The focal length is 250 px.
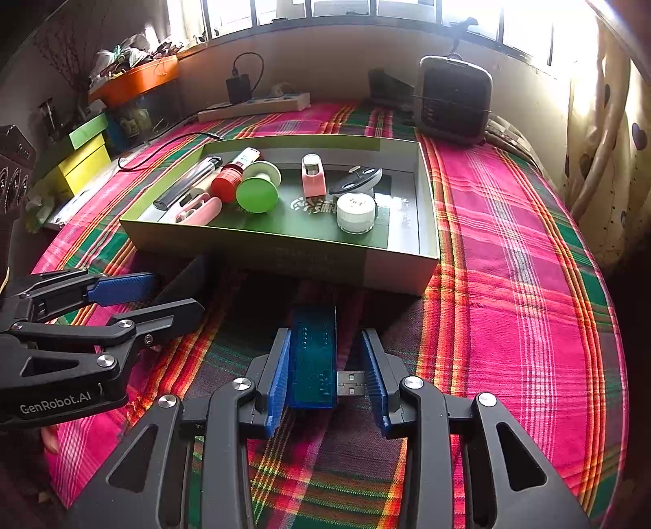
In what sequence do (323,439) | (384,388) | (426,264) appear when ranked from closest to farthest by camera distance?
1. (384,388)
2. (323,439)
3. (426,264)

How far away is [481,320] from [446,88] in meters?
0.323

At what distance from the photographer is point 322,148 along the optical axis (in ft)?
0.747

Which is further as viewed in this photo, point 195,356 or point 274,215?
point 274,215

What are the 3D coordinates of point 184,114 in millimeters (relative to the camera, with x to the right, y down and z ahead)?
(-415, -472, 549)

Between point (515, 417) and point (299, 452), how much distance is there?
4.57 inches

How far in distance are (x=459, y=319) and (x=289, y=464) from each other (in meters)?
0.122

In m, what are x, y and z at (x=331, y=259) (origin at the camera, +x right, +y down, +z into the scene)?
(0.004, -0.007, 0.134)

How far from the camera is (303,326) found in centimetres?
12.1

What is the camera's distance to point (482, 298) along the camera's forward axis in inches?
5.47

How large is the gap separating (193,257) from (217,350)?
0.254 feet

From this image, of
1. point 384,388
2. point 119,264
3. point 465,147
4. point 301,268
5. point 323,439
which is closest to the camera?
point 384,388

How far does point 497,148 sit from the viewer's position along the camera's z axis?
0.315m

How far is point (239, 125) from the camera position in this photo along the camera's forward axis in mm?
383

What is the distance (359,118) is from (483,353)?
402mm

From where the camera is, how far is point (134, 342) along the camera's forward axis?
0.082 metres

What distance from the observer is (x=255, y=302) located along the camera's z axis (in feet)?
0.484

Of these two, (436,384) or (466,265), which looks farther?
(466,265)

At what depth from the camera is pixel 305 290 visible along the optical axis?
15.1cm

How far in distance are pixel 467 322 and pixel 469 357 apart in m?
0.023

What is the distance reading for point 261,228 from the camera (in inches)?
7.37

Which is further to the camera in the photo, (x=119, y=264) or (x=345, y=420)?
(x=119, y=264)

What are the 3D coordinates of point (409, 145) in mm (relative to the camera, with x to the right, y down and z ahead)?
(80, -120, 204)
